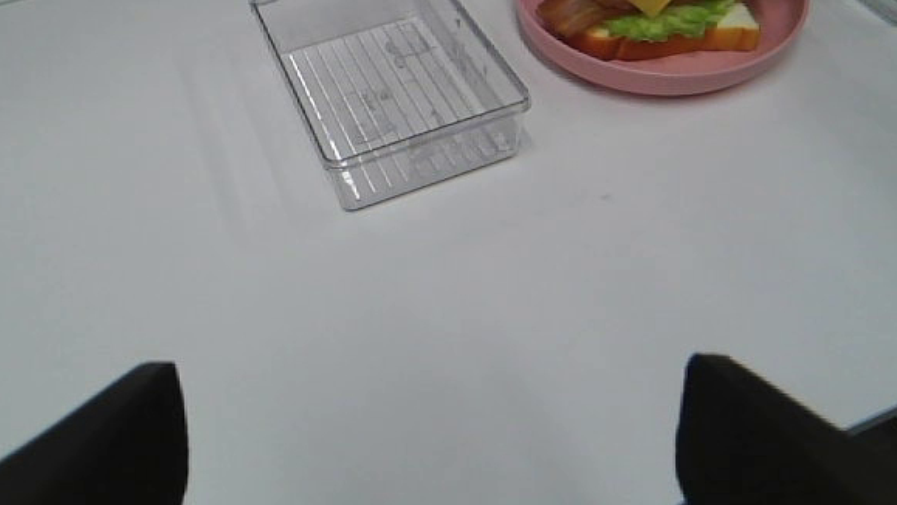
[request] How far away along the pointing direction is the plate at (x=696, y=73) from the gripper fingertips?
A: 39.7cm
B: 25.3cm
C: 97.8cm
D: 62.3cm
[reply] A
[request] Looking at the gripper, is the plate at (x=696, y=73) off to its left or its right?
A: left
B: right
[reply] B
